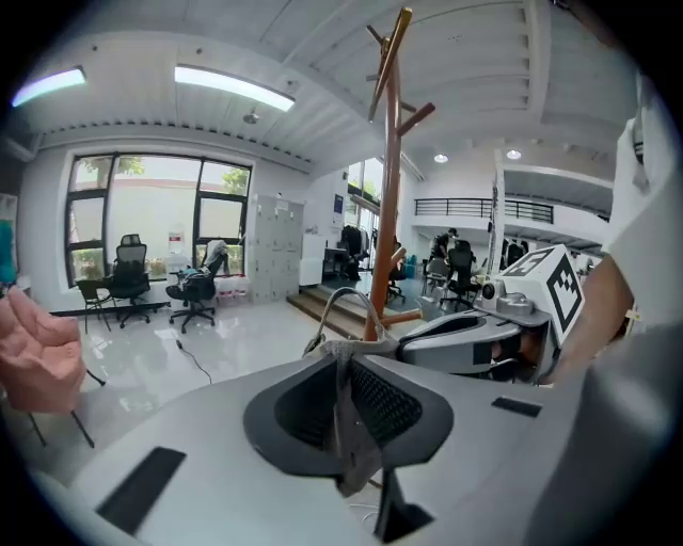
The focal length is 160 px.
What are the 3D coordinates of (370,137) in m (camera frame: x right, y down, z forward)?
(0.469, -2.227, 2.102)

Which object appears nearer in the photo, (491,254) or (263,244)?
(491,254)

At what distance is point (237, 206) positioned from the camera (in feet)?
9.096

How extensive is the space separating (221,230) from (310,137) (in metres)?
2.402

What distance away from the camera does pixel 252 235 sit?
8.296 feet

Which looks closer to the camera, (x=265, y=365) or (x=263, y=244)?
(x=265, y=365)

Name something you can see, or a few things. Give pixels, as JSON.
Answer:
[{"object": "fabric", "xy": [347, 428]}]

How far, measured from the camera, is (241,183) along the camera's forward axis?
268.9 cm

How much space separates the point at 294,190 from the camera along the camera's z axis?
3218 mm

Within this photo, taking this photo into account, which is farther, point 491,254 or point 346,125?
point 346,125

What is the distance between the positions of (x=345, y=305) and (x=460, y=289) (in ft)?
6.689

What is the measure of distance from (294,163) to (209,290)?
2.939m

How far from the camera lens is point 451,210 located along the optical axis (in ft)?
18.997

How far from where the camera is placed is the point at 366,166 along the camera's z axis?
187.95 inches

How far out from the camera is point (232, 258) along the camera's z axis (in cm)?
291.1

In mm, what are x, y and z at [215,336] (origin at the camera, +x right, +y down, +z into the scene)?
(-1538, 748, 1592)

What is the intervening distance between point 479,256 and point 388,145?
7944 mm

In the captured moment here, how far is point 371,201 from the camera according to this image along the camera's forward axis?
206.92 inches
